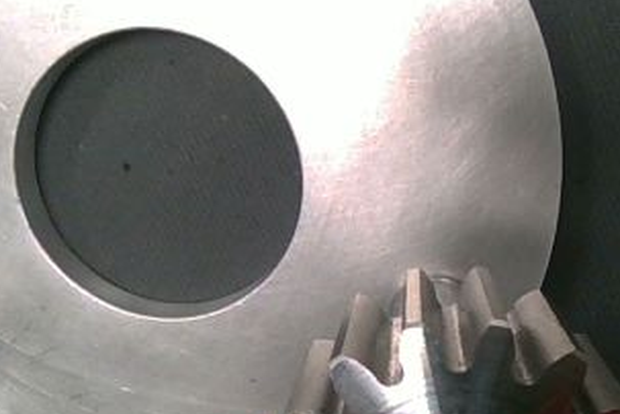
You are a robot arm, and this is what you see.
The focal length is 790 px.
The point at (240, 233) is 0 mm above the table.
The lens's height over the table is 134 mm.
